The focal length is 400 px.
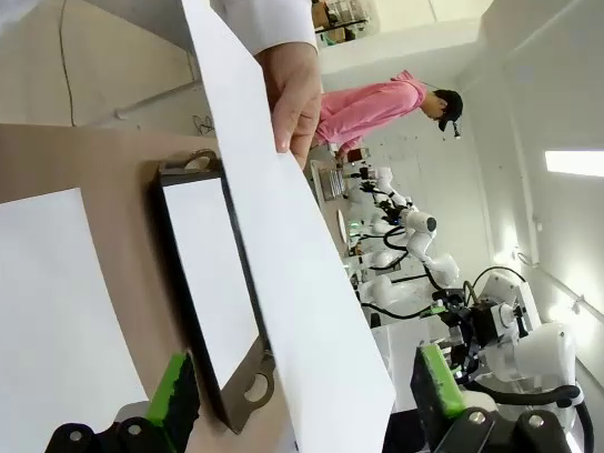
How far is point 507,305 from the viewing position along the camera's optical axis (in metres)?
0.582

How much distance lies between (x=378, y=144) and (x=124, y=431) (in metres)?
5.256

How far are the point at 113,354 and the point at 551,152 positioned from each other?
11.156ft

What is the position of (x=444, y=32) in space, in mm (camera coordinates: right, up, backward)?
(1431, 1912, -3495)

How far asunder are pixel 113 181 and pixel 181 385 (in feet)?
1.146

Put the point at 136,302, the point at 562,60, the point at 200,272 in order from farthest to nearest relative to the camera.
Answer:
1. the point at 562,60
2. the point at 200,272
3. the point at 136,302

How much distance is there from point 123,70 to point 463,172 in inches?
168.55

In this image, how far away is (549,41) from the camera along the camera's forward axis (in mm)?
2306

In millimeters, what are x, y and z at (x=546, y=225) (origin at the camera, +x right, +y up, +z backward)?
(2244, 8, -3208)

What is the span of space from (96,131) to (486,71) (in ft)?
13.981

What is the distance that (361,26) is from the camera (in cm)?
432.4

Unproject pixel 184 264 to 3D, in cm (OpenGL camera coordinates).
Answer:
(-15.5, -5.1, -51.6)

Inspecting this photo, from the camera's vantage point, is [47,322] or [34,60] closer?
[47,322]

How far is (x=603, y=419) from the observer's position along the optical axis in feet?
7.233

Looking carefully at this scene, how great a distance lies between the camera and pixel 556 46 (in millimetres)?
2231

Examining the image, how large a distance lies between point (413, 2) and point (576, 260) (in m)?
3.609

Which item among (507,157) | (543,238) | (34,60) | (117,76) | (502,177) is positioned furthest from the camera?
(502,177)

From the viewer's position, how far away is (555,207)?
9.692ft

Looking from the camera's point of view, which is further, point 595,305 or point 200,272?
point 595,305

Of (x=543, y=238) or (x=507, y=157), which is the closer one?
(x=543, y=238)

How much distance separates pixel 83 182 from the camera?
1.170ft

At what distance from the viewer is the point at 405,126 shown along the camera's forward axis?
5029 millimetres

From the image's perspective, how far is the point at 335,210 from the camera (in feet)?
8.055
